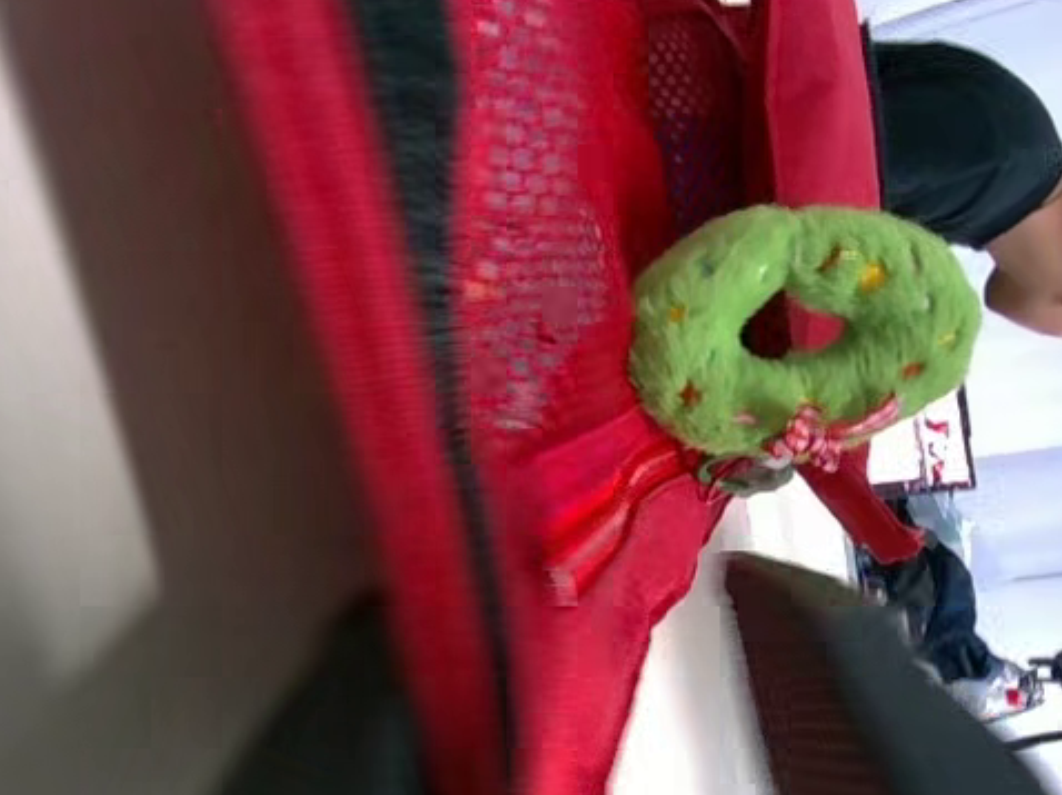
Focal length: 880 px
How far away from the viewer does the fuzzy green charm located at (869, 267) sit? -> 6.3 inches or so.
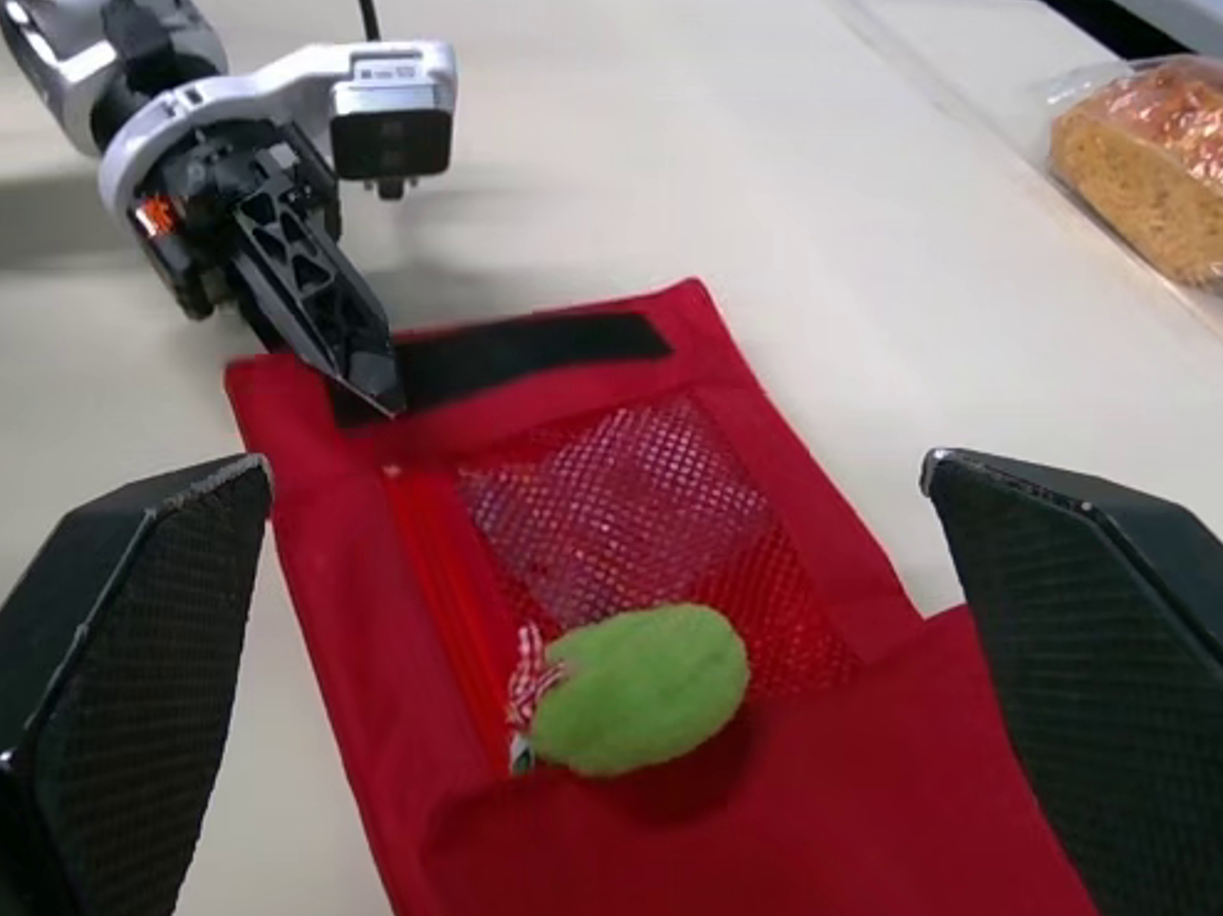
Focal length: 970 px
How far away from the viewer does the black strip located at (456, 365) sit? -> 13.1 inches or so.
